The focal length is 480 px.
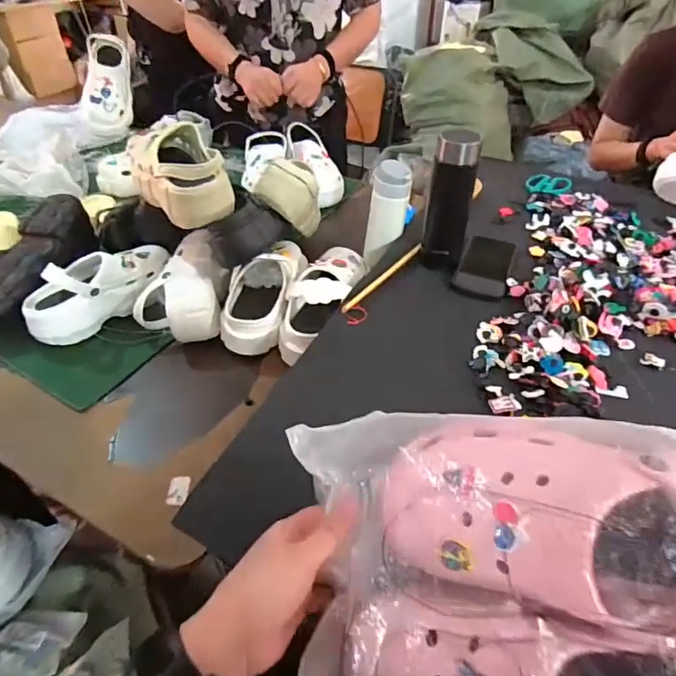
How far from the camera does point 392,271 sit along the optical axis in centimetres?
73.6

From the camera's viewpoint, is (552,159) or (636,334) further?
(552,159)

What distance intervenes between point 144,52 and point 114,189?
0.822 m

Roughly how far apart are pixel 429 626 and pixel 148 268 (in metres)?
0.685

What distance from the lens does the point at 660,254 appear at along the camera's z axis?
764 mm

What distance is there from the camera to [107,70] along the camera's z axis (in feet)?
3.650

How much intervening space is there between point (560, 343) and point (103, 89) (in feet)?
3.813

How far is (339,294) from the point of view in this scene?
2.376 ft

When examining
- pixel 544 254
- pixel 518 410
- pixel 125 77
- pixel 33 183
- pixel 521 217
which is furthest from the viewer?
pixel 125 77

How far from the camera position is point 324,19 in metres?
1.072

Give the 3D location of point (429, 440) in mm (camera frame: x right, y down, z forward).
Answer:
(69, 75, 379)

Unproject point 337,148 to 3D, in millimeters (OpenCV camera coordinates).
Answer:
(-2, -527, 1288)

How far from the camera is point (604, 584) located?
0.941 ft

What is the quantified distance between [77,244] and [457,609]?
0.819m

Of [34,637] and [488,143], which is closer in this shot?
[34,637]

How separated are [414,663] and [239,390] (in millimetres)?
463

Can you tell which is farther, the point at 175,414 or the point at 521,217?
the point at 521,217

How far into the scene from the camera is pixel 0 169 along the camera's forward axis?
110.3 cm

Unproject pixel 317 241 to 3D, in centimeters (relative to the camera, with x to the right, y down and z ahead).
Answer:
(-5.2, -24.4, 117.2)

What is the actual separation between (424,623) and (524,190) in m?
0.849

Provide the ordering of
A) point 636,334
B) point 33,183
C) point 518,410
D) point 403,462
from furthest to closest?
point 33,183 → point 636,334 → point 518,410 → point 403,462

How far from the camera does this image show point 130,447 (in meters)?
0.646

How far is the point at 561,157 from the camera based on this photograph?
7.292ft
